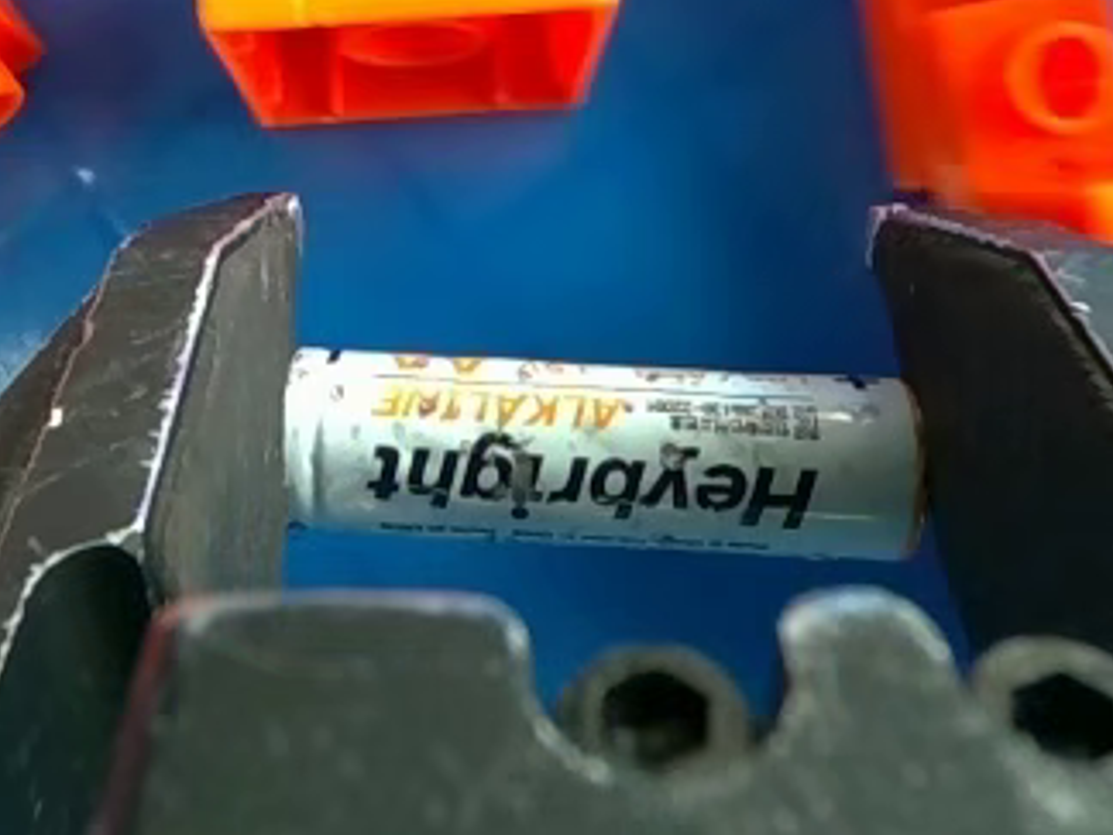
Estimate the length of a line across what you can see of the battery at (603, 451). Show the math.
Actual span ≈ 1.3 cm
Edges: (598, 540), (608, 368)
Apparent span = √((608 - 598)² + (540 - 368)²) = 172 px
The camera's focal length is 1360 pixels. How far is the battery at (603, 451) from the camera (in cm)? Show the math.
Depth = focal length · actual span / apparent span = 1360 · 1.3 / 172 = 10.3 cm
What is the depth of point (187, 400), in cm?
7.1
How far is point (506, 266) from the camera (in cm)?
12.3
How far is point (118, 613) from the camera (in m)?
0.06
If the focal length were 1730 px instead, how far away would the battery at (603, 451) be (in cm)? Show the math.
Depth = focal length · actual span / apparent span = 1730 · 1.3 / 172 = 13.1 cm
